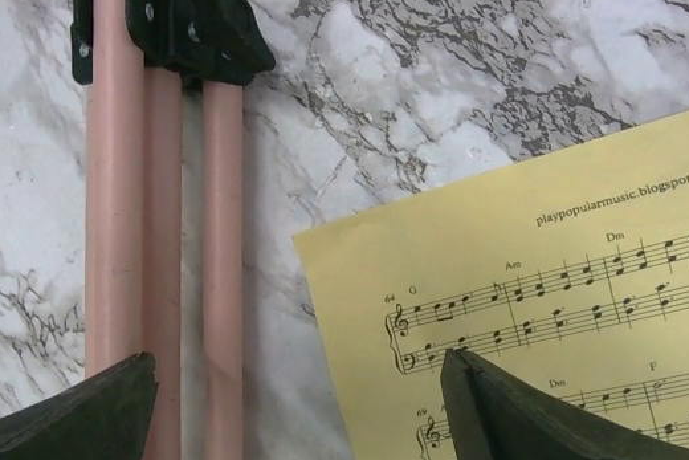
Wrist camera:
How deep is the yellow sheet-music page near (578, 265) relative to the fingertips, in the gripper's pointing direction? About 3.2cm along the axis.
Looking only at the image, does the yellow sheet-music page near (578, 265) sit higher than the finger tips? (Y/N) Y.
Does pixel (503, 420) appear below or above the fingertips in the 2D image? Pixel (503, 420) appears below the fingertips in the 2D image.
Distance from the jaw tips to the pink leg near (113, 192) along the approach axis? About 3.3cm, forward only.
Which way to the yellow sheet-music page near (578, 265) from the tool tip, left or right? Right, as far as I can tell.
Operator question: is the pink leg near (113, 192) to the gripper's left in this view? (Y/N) Y
